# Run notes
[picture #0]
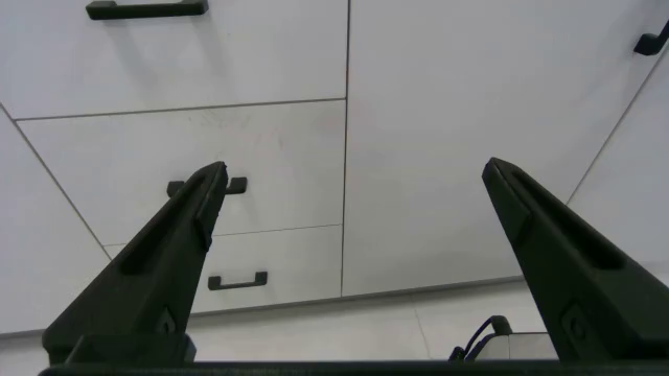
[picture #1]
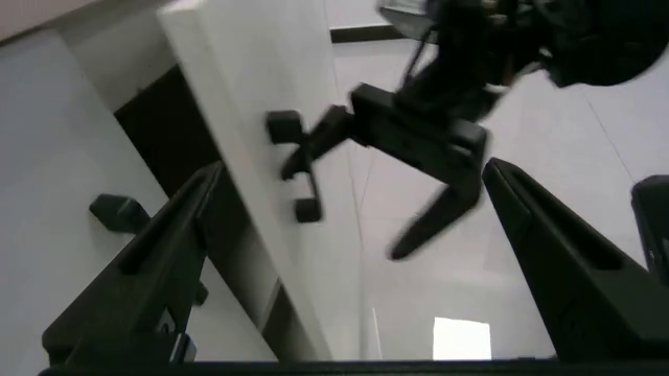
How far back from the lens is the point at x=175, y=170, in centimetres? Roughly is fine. Looking through the camera, the point at x=175, y=170 is about 26 cm away.
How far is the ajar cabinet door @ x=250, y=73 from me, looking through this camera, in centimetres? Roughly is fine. In camera coordinates, the ajar cabinet door @ x=250, y=73 has a depth of 19 cm.
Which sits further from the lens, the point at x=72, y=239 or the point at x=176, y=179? Of the point at x=176, y=179 and the point at x=72, y=239, the more remote from the camera is the point at x=176, y=179.
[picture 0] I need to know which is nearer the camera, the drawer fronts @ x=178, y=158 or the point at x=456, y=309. Looking at the drawer fronts @ x=178, y=158 and the point at x=456, y=309, the camera sits closer to the drawer fronts @ x=178, y=158.
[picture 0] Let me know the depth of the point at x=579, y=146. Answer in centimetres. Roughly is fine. The photo places the point at x=579, y=146 at a depth of 50 cm.
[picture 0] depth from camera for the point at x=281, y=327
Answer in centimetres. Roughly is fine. The distance between the lens and the point at x=281, y=327 is 73 cm.
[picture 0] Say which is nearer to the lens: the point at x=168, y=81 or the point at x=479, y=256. Comparing the point at x=168, y=81 with the point at x=479, y=256, the nearer to the camera is the point at x=168, y=81.
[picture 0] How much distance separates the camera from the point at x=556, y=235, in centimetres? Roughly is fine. The point at x=556, y=235 sits 9 cm from the camera.
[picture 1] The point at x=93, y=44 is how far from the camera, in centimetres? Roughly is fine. The range from the camera to the point at x=93, y=44 is 19 cm.
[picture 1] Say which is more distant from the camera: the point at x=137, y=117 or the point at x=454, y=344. Of the point at x=137, y=117 and the point at x=454, y=344, the one farther from the camera is the point at x=454, y=344.
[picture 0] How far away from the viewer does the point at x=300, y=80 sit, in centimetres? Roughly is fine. From where the picture was taken, the point at x=300, y=80 is about 38 cm away.
